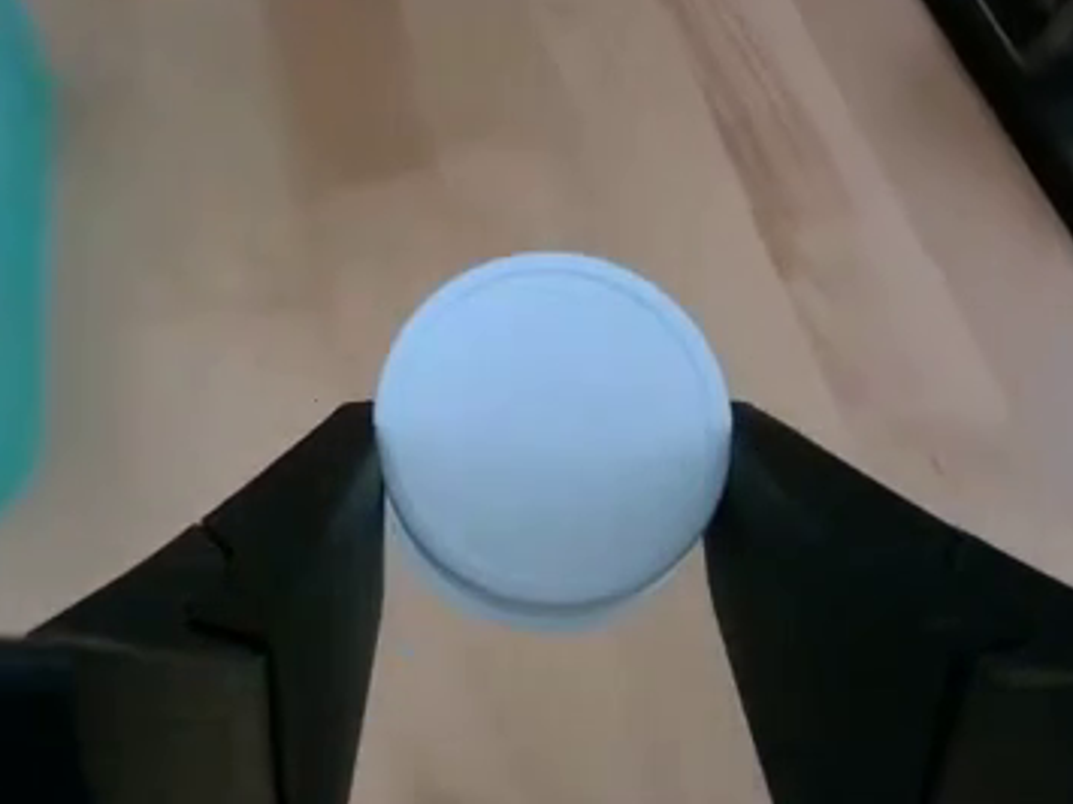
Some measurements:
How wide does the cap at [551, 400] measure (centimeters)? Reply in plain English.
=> The real width of the cap at [551, 400] is roughly 3.4 cm.
